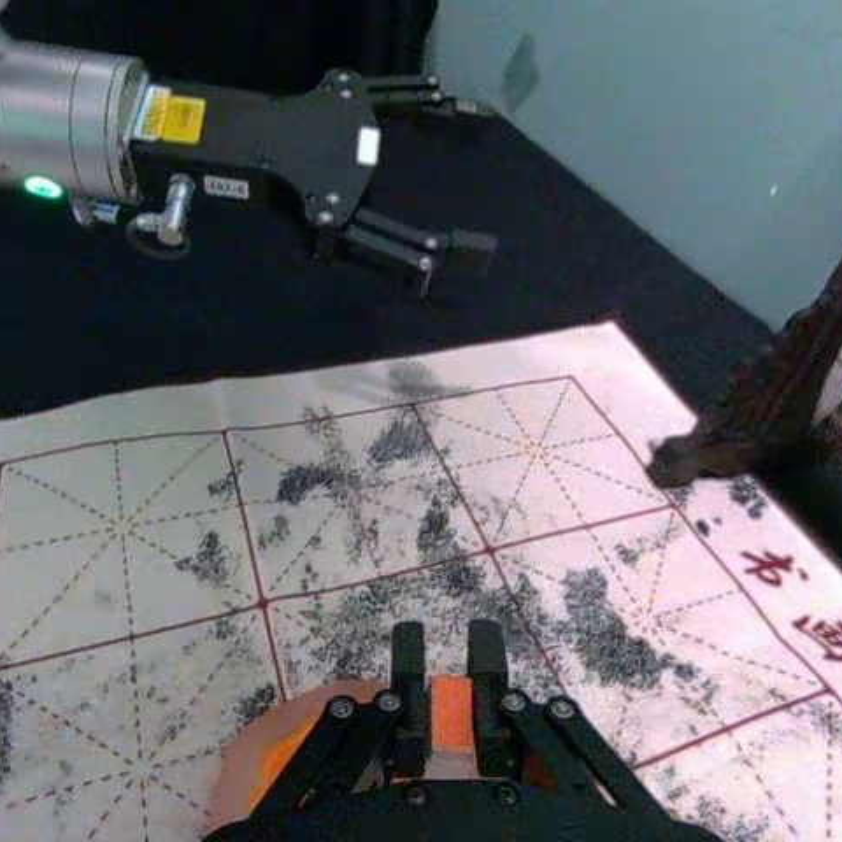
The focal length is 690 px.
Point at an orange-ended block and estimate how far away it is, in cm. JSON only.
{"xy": [455, 735], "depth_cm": 14.8}
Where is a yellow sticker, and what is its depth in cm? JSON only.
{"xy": [185, 113], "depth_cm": 27.3}
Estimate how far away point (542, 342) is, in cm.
41.5
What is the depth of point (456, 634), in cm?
27.0
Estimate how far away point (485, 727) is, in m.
0.145
